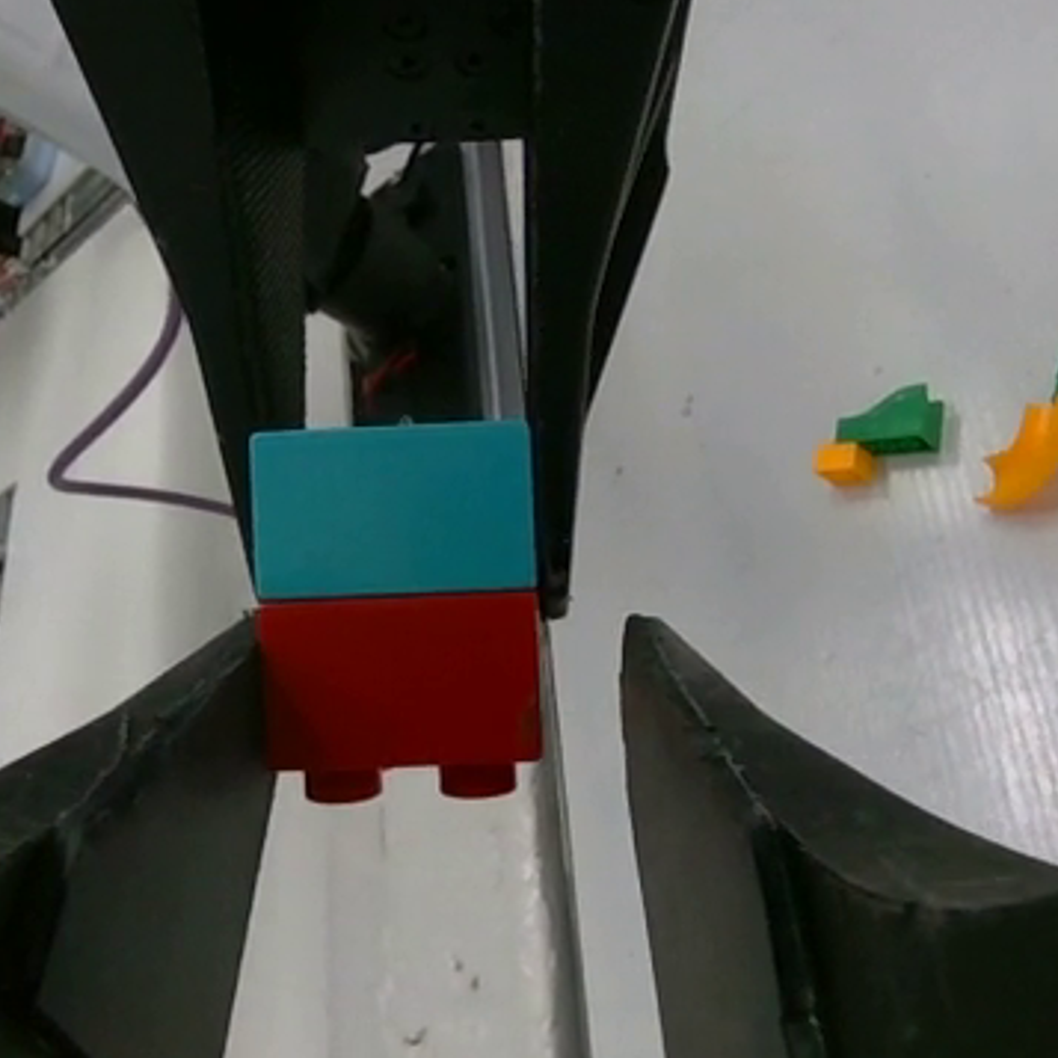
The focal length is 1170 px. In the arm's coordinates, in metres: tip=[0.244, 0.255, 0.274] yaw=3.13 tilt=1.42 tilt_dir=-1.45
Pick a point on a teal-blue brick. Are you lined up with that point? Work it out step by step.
Teal-blue brick: at (404, 511)
Going straight down, the gripper lands at: (451, 636)
Error right in the image ≈ 0.013 m (as if seen from straight overhead; perspective puts the point's pixel left of the landing spot)
Error up in the image ≈ 0.006 m
Image right, in the arm's axes = (cos(yaw), sin(yaw)) = (cos(3.13), sin(3.13)) = (-1.000, 0.012)
Image up, in the arm's axes = (-sin(yaw), cos(yaw)) = (-0.012, -1.000)
Move = error right · image right + error up · image up = 0.013 · (-1.000, 0.012) + 0.006 · (-0.012, -1.000) = (-0.013, -0.006) m
Goal = tip + move = (0.244, 0.255) + (-0.013, -0.006) = (0.231, 0.249) m
Length of the move = √((-0.013)² + (-0.006)²) = 0.014 m
Lined up (within 0.02 m)? 0.014 < 0.02, so yes
